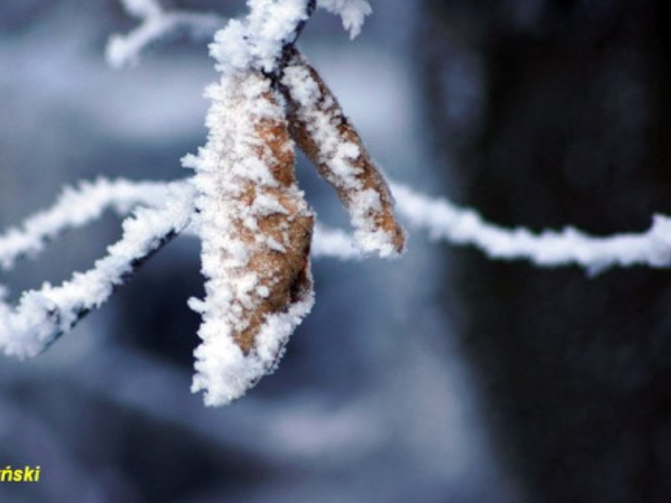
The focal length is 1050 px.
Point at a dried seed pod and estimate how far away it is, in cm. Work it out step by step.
Pixel: (249, 239)
Edge pixels: (240, 394), (252, 73)
Span in pixels = √((252 − 240)² + (394 − 73)²) = 321 px
Physical span ≈ 5.2 cm
Depth = focal length × physical span / span in pixels = 1050 × 5.2 / 321 = 17.0 cm
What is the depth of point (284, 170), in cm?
17.2
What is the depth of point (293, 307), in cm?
17.5
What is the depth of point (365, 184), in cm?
17.6
